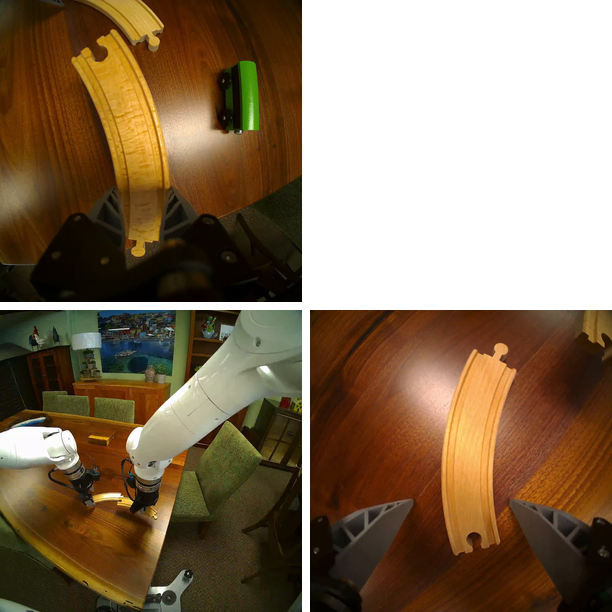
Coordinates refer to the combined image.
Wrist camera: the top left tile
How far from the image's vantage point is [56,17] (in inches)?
5.46

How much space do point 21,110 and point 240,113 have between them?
0.806 ft

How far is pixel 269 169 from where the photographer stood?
0.634 feet

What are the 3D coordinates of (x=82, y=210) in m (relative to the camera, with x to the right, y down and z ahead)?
(-0.085, 0.074, 0.173)

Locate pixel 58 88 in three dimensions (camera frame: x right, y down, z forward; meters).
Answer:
(-0.104, -0.071, 0.152)

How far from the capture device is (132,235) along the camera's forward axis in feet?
0.40

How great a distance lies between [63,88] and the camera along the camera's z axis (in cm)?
15.3

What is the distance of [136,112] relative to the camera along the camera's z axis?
0.323ft

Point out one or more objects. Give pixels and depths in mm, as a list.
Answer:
- train (243, 95): 140 mm

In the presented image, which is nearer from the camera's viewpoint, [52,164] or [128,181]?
[128,181]

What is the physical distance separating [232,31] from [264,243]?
5.340ft

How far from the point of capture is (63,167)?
16.4 centimetres

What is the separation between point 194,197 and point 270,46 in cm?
23.8

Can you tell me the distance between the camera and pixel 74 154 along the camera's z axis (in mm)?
163

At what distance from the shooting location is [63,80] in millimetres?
151

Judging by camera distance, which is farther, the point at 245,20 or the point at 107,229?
the point at 245,20

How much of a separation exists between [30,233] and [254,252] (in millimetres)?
1263
